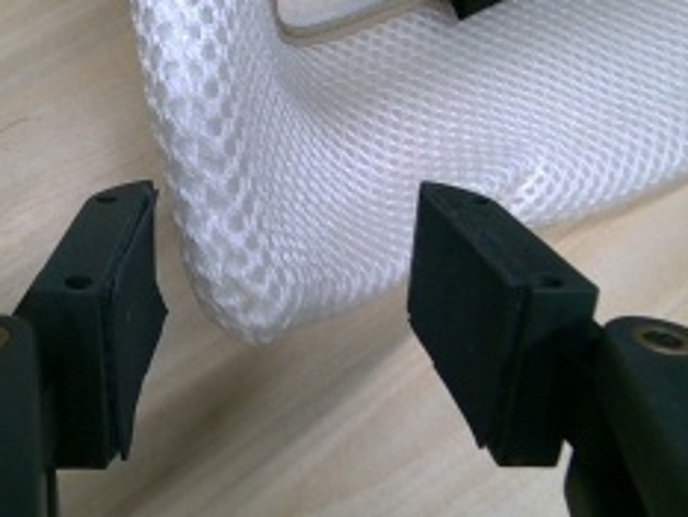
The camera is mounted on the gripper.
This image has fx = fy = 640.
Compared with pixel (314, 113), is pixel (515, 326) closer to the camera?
Yes.
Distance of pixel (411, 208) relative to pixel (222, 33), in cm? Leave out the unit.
7.9
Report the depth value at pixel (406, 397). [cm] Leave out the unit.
14.8
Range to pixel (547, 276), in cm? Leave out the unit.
7.9
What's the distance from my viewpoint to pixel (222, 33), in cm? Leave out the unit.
9.2
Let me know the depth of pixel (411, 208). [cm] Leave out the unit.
16.0
